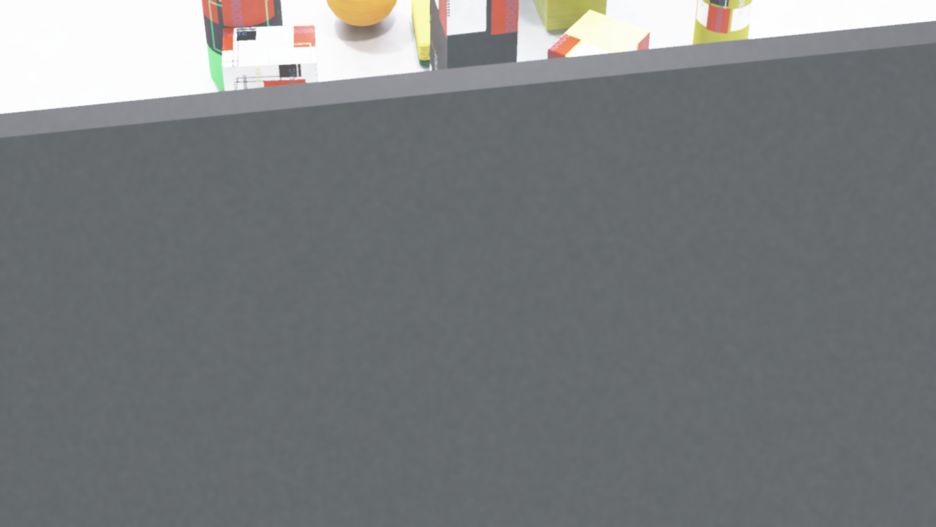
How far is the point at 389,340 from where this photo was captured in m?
0.971

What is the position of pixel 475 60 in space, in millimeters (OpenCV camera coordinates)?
(7, -189, 1580)

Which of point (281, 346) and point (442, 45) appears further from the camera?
point (442, 45)

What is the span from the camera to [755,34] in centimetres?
314.4

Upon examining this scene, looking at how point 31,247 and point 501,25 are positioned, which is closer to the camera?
point 31,247

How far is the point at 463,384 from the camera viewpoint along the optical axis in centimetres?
100.6

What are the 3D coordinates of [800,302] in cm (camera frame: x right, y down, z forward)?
(19.8, 2.3, 101.0)

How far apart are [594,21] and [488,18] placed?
18.8 centimetres

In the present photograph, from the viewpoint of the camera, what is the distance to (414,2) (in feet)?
5.694

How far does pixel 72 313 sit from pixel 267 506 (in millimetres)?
202

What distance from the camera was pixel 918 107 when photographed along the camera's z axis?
92.3 centimetres

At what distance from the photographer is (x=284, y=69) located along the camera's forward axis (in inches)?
61.94

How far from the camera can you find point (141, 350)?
941 mm

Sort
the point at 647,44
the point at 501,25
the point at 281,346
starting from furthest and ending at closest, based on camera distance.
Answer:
the point at 647,44 → the point at 501,25 → the point at 281,346

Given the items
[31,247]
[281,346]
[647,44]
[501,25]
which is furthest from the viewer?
[647,44]

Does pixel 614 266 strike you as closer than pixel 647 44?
Yes

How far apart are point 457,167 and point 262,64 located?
0.712 metres

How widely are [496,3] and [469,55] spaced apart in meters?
0.059

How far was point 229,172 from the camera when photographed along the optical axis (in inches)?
34.24

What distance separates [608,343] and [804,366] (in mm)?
133

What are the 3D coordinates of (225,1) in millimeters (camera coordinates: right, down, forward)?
(-227, -245, 1595)

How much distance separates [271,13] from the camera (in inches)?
63.83

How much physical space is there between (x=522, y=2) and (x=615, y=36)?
0.141 metres
